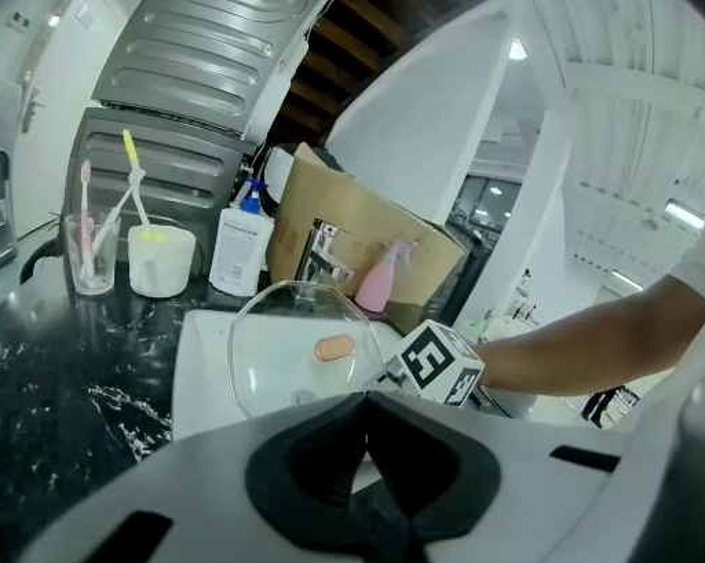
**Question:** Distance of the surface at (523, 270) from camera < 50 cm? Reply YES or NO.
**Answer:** NO.

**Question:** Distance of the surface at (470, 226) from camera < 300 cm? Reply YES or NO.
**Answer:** YES.

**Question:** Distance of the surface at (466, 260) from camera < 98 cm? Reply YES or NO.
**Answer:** NO.

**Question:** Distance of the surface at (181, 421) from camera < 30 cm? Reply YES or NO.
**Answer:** YES.

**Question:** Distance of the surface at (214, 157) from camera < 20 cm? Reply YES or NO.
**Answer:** NO.

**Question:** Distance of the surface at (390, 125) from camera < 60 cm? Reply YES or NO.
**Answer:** NO.

